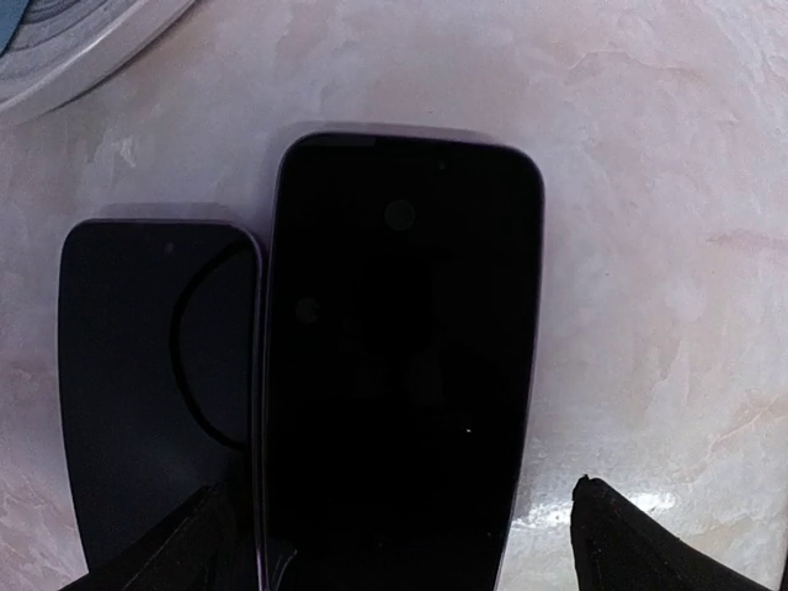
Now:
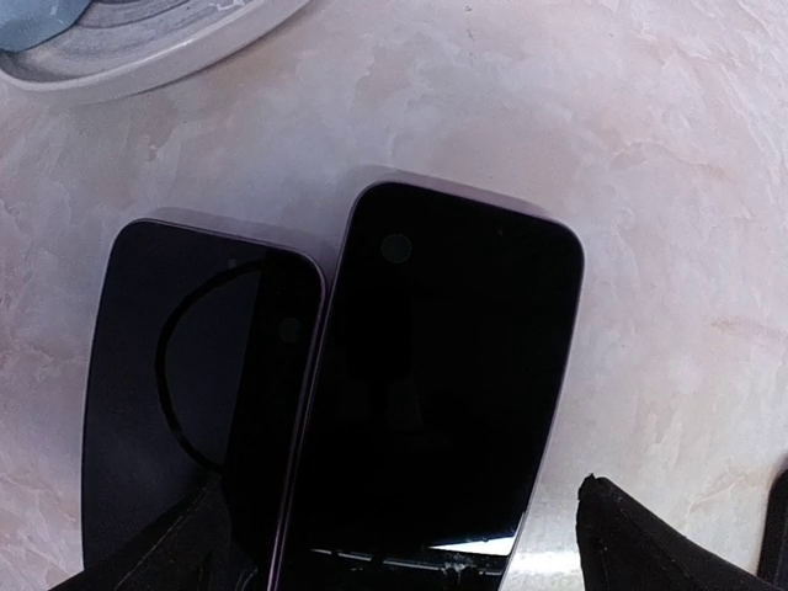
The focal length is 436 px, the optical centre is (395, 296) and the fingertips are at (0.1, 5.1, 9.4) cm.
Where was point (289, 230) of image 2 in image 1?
[226, 204]
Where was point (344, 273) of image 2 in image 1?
[279, 238]
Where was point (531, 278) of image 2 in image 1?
[483, 213]
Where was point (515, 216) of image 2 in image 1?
[457, 147]
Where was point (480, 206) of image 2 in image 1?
[416, 143]
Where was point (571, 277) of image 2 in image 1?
[531, 205]
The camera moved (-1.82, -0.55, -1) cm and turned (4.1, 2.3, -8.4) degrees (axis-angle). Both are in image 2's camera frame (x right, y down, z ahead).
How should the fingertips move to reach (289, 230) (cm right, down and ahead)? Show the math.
In image 1: (226, 204)
Lens distortion: too large to triangulate
Depth by eye ≈ 12.9 cm
Right of the camera = (x - centre x) * depth / focal length = (289 - 395) * 12.9 / 436 = -3.1 cm
Down from the camera = (y - centre y) * depth / focal length = (230 - 296) * 12.9 / 436 = -2.0 cm
Offset = (right, down, depth) - fingertips = (-3.1, -2.0, 12.9) - (0.1, 5.1, 9.4) = (-3.2, -7.1, 3.5) cm
If I closed now, would that point be between the fingertips? no
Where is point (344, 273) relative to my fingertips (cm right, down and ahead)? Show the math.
In image 1: (279, 238)
Lens distortion: small
With the camera's turn undone = (279, 238) rotated by (-4.1, -2.3, 8.4) degrees = (269, 251)
Disparity in x = 269 - 344 = -75 px
Pixels from centre = 269 - 395 = -126 px
Depth = (focal length * move right - pixels from centre * move ahead) / disparity = (436 * (-1.82) - (-126) * (-1)) / (-75) = (-793.52 - 126) / (-75) = -919.52 / (-75) = 12.3 cm
Right of the camera = (x - centre x) * depth / focal length = (344 - 395) * 12.3 / 436 = -1.4 cm
Down from the camera = (y - centre y) * depth / focal length = (273 - 296) * 12.3 / 436 = -0.6 cm
Offset = (right, down, depth) - fingertips = (-1.4, -0.6, 12.3) - (0.1, 5.1, 9.4) = (-1.5, -5.7, 2.9) cm
If I closed now, would that point be between the fingertips? no
